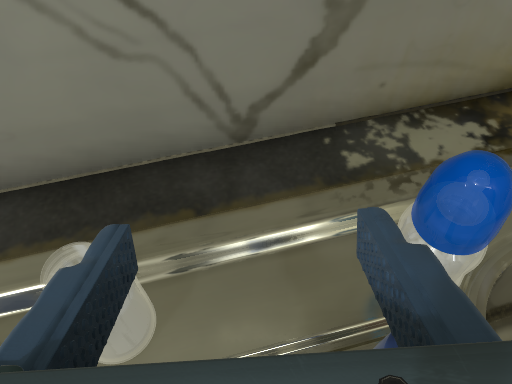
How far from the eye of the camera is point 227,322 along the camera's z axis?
31.7 centimetres

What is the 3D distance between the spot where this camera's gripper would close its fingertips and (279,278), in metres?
0.182

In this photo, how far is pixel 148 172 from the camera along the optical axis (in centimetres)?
38.9

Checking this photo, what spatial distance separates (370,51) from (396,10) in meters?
0.037

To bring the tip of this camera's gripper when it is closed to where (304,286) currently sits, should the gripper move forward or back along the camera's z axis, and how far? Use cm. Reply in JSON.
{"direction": "forward", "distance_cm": 17.0}

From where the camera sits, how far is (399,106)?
424mm

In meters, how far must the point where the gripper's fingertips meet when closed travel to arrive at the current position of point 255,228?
0.189

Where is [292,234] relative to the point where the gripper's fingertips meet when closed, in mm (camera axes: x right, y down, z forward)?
(34, 17, 189)

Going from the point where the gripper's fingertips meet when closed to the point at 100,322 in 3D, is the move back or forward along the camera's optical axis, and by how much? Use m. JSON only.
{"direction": "back", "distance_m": 0.038}

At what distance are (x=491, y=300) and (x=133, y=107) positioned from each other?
1.250 ft

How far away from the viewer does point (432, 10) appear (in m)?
0.341

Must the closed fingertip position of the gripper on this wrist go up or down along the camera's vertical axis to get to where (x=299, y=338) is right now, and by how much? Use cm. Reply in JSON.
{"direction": "down", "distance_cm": 8.7}

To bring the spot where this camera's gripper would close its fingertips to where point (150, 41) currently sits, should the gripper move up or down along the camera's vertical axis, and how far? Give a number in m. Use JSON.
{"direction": "up", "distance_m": 0.122}

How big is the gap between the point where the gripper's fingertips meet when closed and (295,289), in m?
0.181

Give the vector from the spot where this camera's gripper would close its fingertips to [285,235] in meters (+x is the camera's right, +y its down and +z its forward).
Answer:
(0.028, 0.018, 0.189)

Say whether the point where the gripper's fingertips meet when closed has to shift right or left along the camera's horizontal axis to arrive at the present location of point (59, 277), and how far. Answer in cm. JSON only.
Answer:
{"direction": "left", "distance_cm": 5.3}

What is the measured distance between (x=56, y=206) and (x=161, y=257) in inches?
4.26

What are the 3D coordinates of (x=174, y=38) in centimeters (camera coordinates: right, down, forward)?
(-5.7, -10.8, 30.4)

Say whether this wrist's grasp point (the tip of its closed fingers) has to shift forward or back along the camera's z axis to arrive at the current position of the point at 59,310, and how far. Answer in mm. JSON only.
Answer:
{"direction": "back", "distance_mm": 52}

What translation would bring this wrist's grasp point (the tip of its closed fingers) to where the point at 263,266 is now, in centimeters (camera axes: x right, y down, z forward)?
(1.0, 4.1, 18.0)
